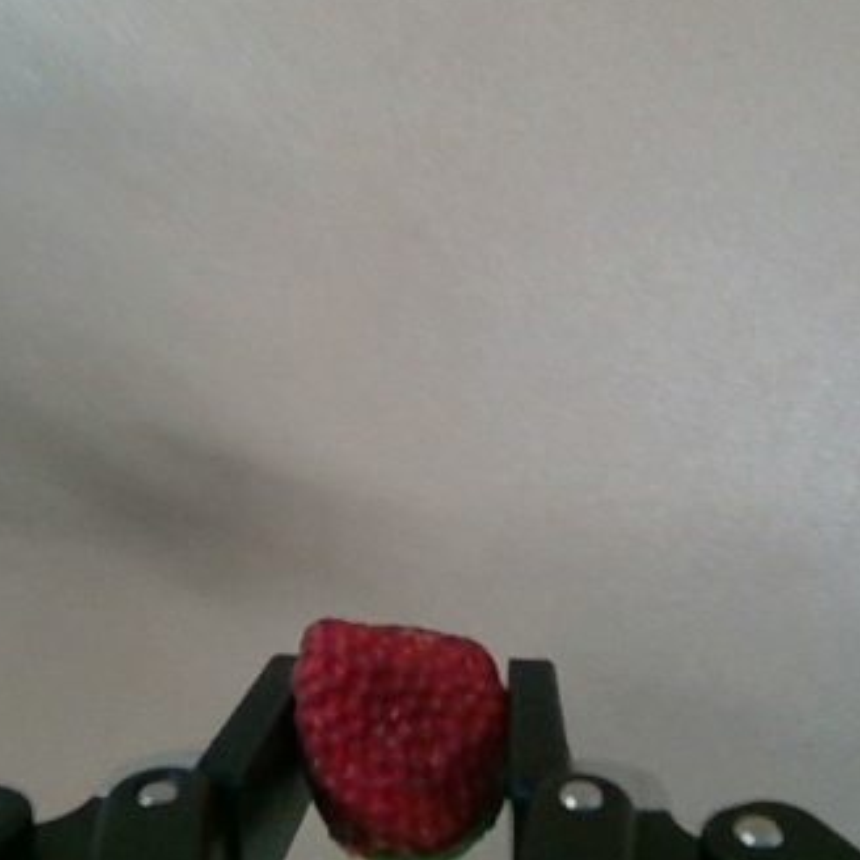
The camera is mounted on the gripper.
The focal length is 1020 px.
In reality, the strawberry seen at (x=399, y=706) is three centimetres wide.
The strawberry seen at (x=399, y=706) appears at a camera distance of thirteen centimetres.
